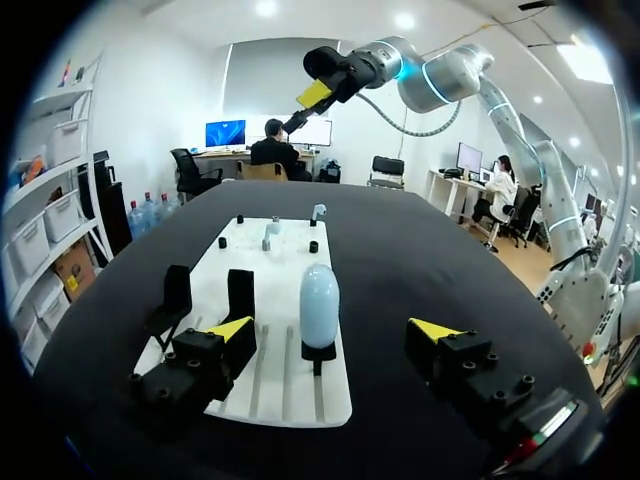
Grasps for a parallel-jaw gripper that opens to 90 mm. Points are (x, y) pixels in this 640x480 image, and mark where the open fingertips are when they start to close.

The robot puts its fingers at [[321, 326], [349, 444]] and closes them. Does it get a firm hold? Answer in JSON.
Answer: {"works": false, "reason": "finger_hits_object"}

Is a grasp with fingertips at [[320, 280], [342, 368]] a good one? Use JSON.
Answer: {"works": true}

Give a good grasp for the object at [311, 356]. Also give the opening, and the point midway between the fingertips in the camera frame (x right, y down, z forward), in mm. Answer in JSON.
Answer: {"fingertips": [[281, 323], [353, 322]], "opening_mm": 44, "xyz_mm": [-7, 48, 120]}

